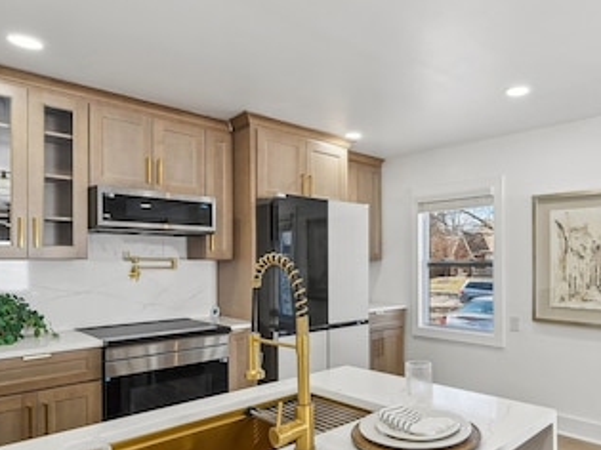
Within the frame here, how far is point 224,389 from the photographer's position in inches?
124

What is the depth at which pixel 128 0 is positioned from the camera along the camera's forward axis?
209 centimetres

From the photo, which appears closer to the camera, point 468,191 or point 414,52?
point 414,52

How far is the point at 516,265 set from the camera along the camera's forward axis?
3627 millimetres

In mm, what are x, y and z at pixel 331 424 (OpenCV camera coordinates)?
(109, 644, 1500)

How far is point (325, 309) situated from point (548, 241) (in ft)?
5.83

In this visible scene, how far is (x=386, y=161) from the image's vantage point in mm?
4750

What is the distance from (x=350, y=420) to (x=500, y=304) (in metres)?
2.62

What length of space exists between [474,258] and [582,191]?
1.10 meters

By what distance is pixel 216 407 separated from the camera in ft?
5.05

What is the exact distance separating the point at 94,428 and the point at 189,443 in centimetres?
27

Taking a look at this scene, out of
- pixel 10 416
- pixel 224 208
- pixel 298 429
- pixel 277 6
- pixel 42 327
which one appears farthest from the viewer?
pixel 224 208

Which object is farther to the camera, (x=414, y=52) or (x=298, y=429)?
(x=414, y=52)

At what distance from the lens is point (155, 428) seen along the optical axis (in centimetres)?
140

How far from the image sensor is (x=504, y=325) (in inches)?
143

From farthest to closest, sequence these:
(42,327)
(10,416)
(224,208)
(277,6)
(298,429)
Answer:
1. (224,208)
2. (42,327)
3. (10,416)
4. (277,6)
5. (298,429)

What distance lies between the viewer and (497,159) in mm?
3799

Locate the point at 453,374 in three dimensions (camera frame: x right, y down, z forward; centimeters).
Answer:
(138, 135, 403)

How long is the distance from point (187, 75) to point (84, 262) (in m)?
1.41

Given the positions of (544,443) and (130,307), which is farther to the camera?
(130,307)

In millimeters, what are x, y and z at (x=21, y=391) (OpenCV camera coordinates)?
(-1336, 834, 2547)

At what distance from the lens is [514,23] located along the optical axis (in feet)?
6.64

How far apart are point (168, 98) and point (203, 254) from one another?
108 cm
